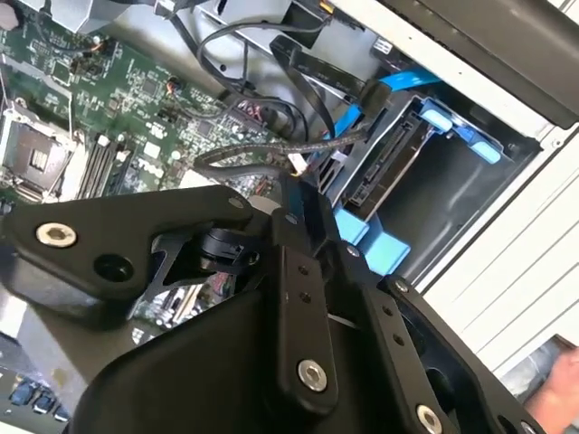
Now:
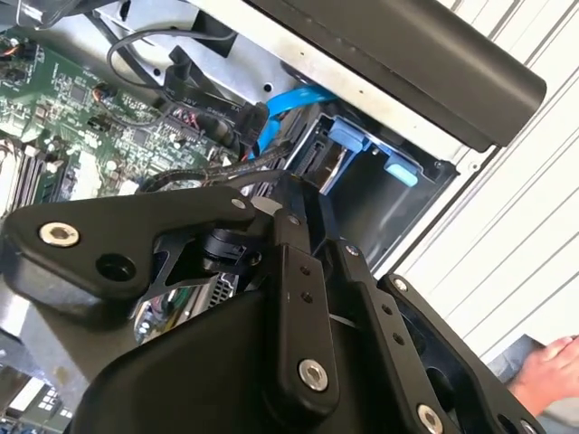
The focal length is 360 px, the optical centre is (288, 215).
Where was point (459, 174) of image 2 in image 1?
[542, 150]
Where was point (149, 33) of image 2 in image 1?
[243, 26]
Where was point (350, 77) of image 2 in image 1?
[451, 59]
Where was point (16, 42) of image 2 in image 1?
[98, 39]
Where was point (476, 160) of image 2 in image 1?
[560, 137]
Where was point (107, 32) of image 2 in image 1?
[182, 30]
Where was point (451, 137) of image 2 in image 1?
[538, 115]
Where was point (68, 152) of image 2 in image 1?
[135, 142]
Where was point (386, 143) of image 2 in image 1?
[471, 122]
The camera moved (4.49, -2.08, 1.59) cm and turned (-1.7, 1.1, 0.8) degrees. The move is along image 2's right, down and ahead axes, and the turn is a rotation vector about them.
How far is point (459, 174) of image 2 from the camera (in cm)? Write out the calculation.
In image 1: (542, 150)
Lens distortion: small
With the camera's turn undone = (542, 150) rotated by (1.7, -1.1, -0.8) degrees = (532, 136)
Parallax in x = 532 - 459 = 73 px
Pixels from centre = 532 - 288 = 244 px
Depth = (focal length × move right - pixels from centre × move ahead) / parallax = (360 × 4.49 - 244 × 1.59) / 73 = (1616.4 - 387.96) / 73 = 1228.44 / 73 = 16.8 cm
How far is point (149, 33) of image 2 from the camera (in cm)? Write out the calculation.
In image 1: (243, 26)
Lens distortion: small
With the camera's turn undone = (243, 26) rotated by (1.7, -1.1, -0.8) degrees = (232, 12)
Parallax in x = 232 - 149 = 83 px
Pixels from centre = 232 - 288 = -56 px
Depth = (focal length × move right - pixels from centre × move ahead) / parallax = (360 × 4.49 - (-56) × 1.59) / 83 = (1616.4 - (-89.04)) / 83 = 1705.44 / 83 = 20.5 cm
